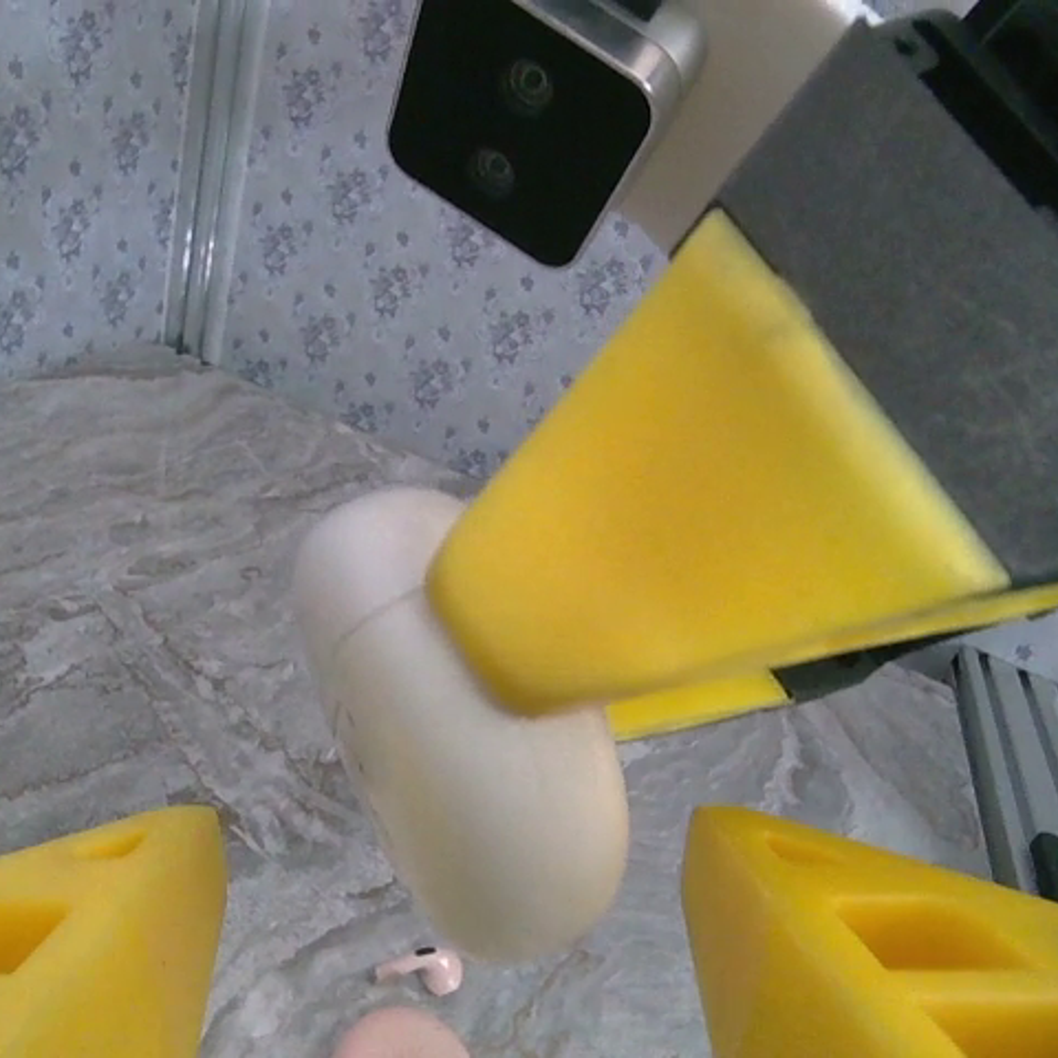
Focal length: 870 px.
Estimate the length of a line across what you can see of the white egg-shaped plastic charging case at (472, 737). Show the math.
Actual size ≈ 4.5 cm
Edges: (354, 501), (575, 943)
Size in the image = sqrt((575 - 354)^2 + (943 - 501)^2) = 494 px
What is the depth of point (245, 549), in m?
0.533
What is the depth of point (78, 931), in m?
0.063
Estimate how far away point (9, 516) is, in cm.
50.1
